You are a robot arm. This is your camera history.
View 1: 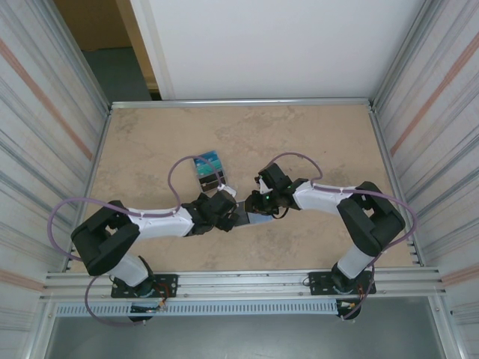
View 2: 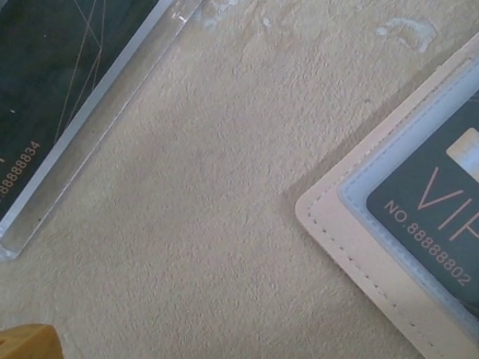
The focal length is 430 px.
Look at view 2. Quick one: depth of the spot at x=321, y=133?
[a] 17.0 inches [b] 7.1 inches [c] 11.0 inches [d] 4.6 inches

d

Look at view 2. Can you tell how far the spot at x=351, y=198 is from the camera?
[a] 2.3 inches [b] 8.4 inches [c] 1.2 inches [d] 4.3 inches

d

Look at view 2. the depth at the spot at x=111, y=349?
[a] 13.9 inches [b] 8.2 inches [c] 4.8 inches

c

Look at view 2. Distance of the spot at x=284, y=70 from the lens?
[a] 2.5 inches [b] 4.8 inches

b

